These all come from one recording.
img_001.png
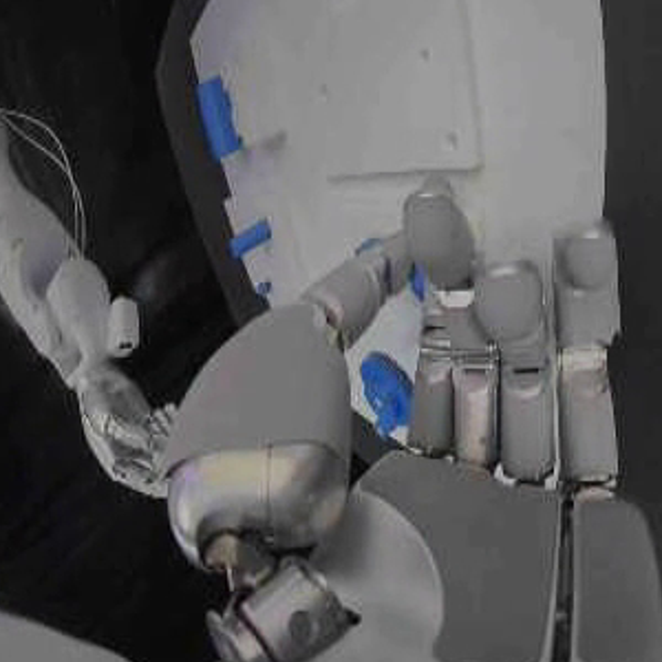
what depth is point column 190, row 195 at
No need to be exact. 673 millimetres
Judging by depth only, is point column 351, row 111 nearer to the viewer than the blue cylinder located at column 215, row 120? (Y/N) Y
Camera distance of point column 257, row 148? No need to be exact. 262 millimetres
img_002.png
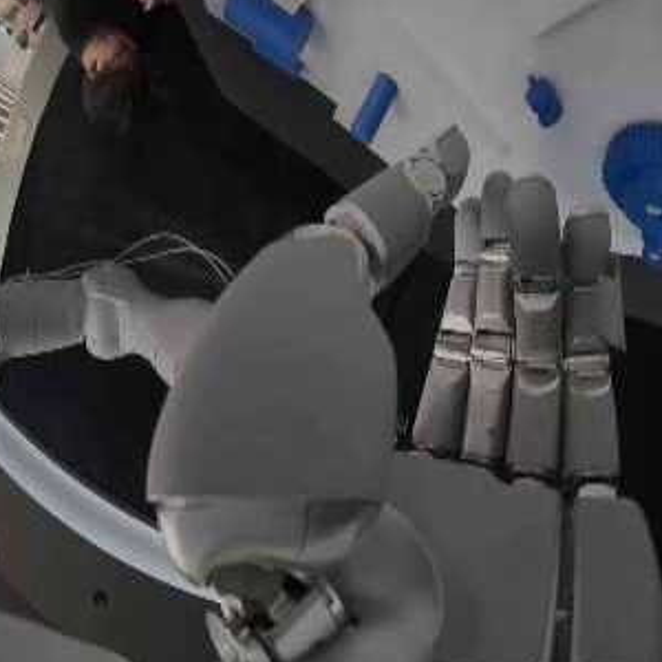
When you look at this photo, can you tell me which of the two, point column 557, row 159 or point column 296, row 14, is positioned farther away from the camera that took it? Point column 296, row 14
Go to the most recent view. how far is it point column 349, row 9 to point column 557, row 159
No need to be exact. 151 millimetres
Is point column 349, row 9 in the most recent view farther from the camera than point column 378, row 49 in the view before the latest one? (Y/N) Y
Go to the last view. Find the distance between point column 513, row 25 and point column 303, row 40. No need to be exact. 153 millimetres
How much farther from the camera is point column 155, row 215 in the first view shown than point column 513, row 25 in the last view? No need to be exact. 678 millimetres
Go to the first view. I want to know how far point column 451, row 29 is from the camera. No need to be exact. 80 millimetres
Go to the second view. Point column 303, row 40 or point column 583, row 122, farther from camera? Point column 303, row 40
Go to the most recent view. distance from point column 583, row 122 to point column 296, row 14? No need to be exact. 188 millimetres
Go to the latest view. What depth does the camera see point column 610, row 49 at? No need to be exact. 55 millimetres
